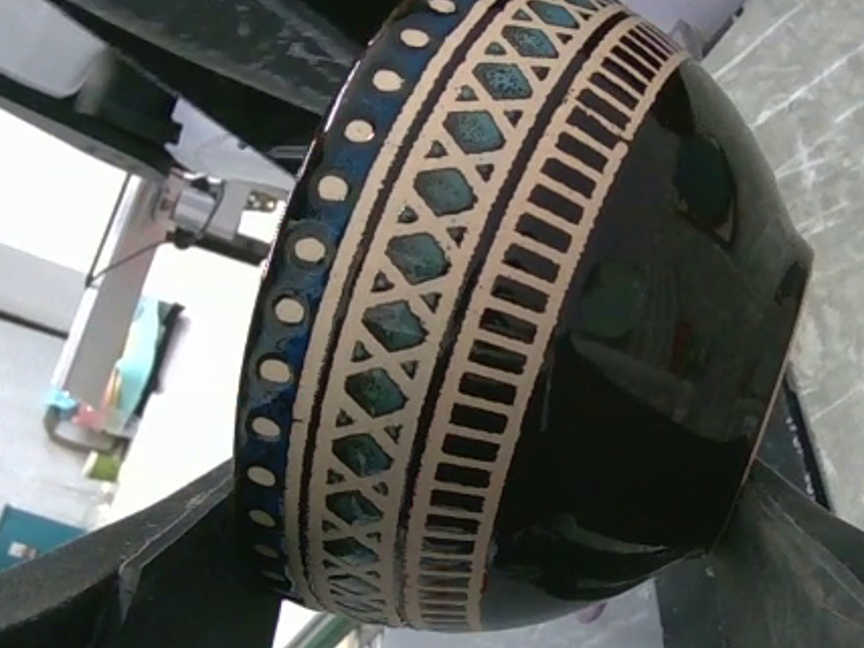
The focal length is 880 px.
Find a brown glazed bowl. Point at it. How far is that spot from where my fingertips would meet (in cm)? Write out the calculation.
Where the fingertips would meet: at (501, 457), depth ≈ 14.9 cm
Brown glazed bowl: at (535, 288), depth ≈ 10.2 cm
Forward = object depth − fingertip depth = 10.2 − 14.9 = -4.7 cm
Right of the fingertips ≈ 0.6 cm
Down from the fingertips ≈ -2.5 cm
Distance = √(forward² + right² + down²) = √((-4.7)² + 0.6² + (-2.5)²) = 5.4 cm
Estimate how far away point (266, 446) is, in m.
0.108
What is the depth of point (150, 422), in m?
2.741
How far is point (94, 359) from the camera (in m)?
0.884
